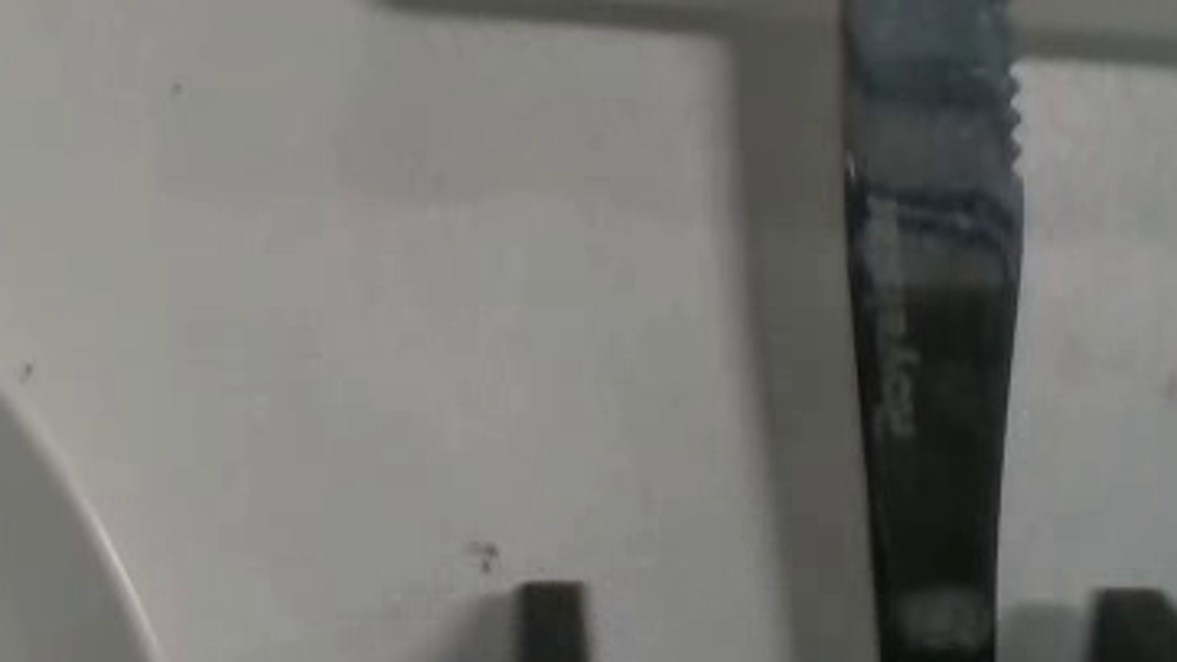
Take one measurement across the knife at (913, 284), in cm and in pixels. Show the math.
True size ≈ 1.6 cm
Edges: (851, 286), (1017, 283)
Size in pixels = sqrt((1017 - 851)^2 + (286 - 283)^2) = 166 px
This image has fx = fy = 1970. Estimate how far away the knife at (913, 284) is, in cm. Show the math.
Depth = focal length * true size / size in pixels = 1970 * 1.6 / 166 = 19.0 cm
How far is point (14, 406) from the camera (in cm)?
18.0
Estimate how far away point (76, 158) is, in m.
0.198
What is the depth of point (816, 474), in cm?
20.3
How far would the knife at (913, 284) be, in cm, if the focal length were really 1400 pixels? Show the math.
Depth = focal length * true size / size in pixels = 1400 * 1.6 / 166 = 13.5 cm
